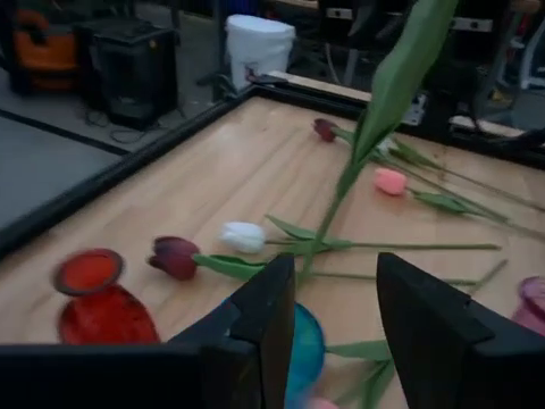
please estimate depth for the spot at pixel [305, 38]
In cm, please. about 277.2 cm
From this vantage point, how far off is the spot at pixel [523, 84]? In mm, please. about 2491 mm
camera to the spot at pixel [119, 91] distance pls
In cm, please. about 236.7 cm
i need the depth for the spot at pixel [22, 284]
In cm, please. about 34.4 cm
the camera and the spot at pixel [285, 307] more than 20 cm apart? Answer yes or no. no
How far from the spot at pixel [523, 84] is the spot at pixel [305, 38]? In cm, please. about 163.2 cm
